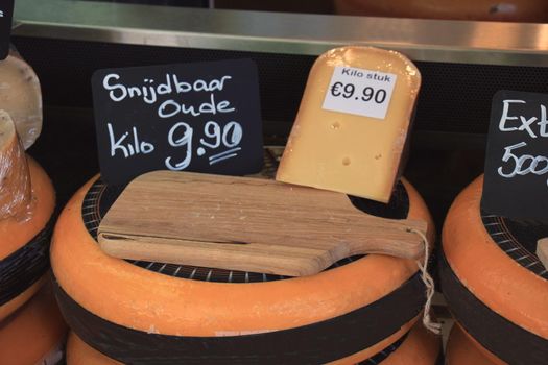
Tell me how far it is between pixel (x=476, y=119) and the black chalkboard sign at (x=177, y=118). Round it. Close to 34 centimetres.
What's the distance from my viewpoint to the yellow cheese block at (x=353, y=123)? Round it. It's 100 centimetres away.
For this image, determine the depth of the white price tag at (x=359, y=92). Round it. The depth is 100 centimetres.
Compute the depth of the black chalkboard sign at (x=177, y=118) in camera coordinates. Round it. Approximately 103 centimetres.
